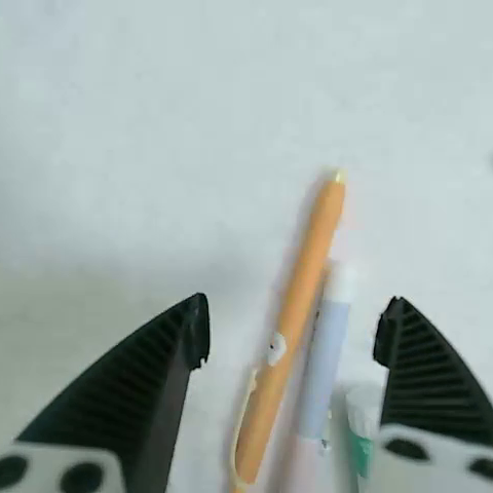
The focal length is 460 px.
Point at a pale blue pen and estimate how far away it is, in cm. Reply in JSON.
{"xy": [305, 451], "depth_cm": 19.3}
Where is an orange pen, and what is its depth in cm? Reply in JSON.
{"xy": [268, 385], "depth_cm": 18.8}
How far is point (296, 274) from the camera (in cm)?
18.5
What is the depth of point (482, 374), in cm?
18.7
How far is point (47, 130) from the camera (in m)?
0.190
